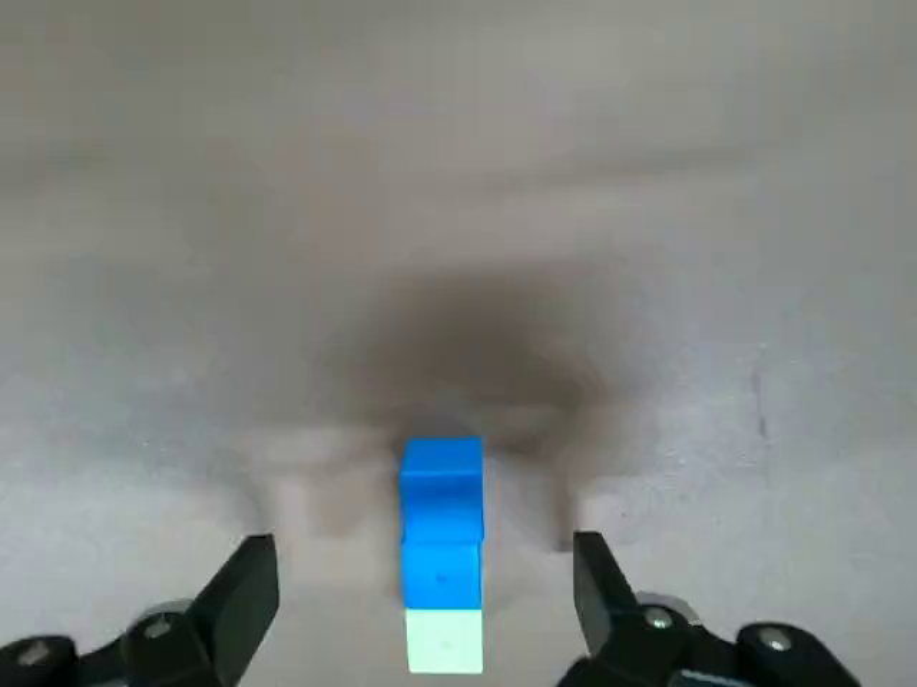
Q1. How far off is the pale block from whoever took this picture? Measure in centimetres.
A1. 13.7

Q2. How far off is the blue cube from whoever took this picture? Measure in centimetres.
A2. 12.9

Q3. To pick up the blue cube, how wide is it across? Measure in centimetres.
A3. 1.9

